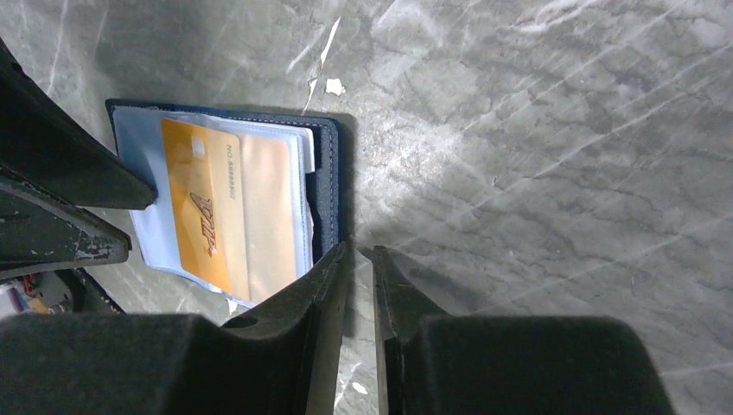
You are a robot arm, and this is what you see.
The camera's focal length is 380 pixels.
the spot at [699, 134] z distance from camera	93 mm
the spot at [88, 67] camera depth	215 mm
the spot at [315, 351] camera depth	73 mm
distance camera to the spot at [384, 152]	138 mm
range to the spot at [258, 196]	167 mm
the spot at [347, 24] depth value	129 mm
measured depth of the spot at [546, 183]	114 mm
3D distance between the spot at [546, 183] and the spot at [347, 24]	85 mm
